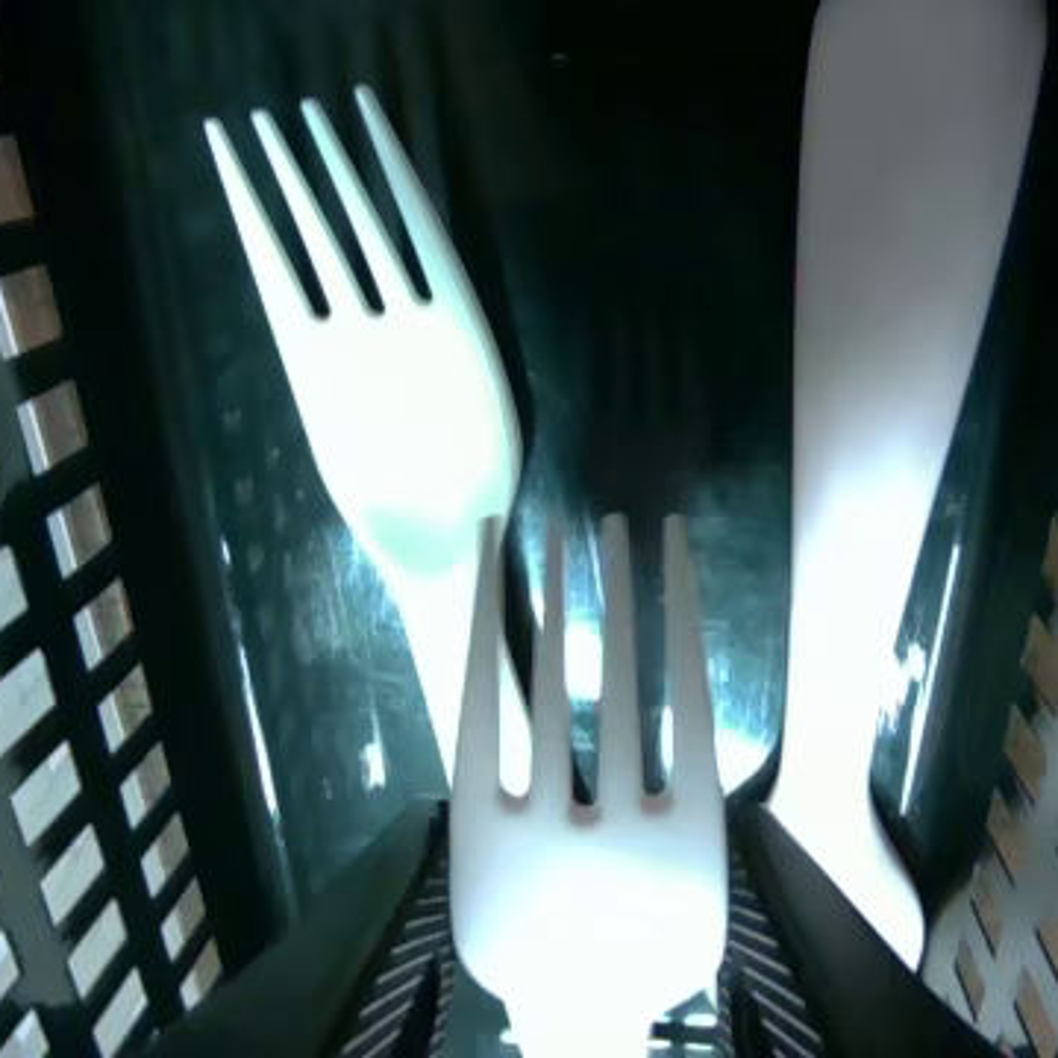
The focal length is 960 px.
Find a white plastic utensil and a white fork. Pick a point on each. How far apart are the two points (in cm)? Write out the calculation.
White plastic utensil: at (395, 368), depth ≈ 10.9 cm
White fork: at (589, 900), depth ≈ 8.7 cm
Gap in the image plane ≈ 5.7 cm
Depth gap = 10.9 − 8.7 = 2.2 cm
Distance = √(gap in the image plane² + depth gap²) = √(5.7² + 2.2²) = 6.1 cm
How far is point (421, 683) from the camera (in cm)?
13.4
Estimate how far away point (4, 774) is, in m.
0.096
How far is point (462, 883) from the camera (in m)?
0.088
